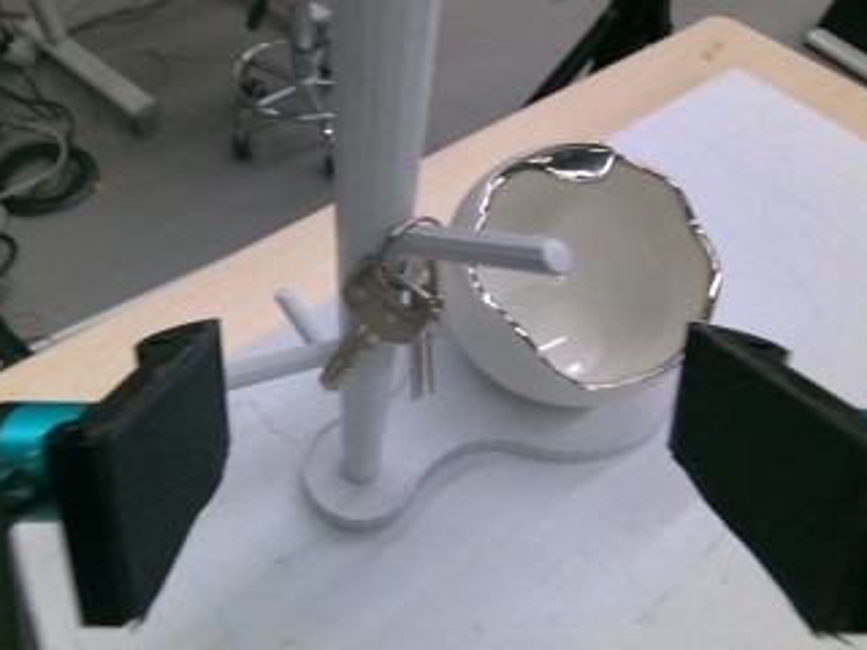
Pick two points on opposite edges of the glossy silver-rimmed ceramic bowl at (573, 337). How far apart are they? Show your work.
True size ≈ 13.1 cm
Opposite edges: (517, 390), (635, 164)
Size in pixels = √((635 − 517)² + (390 − 164)²) = 255 px
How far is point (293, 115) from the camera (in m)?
1.268
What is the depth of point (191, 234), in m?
1.256
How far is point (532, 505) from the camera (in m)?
0.307
